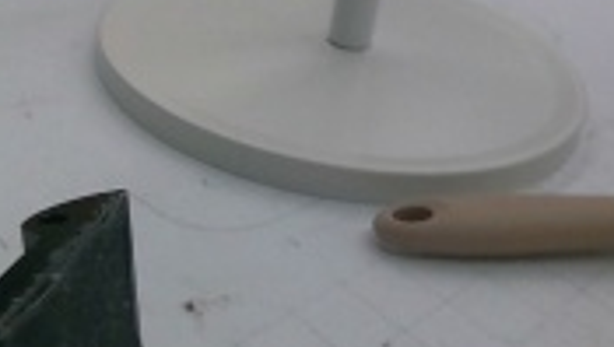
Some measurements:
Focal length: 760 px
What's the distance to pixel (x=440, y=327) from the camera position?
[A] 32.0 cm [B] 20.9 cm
B
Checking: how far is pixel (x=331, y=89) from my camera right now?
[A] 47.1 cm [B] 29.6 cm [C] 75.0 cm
B
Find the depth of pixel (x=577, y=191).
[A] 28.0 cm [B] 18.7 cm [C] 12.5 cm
A
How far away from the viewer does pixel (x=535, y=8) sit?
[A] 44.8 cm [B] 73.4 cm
A
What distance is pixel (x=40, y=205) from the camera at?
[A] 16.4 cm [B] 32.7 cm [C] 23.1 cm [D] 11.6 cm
C
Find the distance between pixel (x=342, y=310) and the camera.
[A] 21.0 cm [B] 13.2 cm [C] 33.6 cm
A
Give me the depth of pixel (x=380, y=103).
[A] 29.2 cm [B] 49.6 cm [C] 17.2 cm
A
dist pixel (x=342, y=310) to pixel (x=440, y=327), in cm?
2.8 cm.
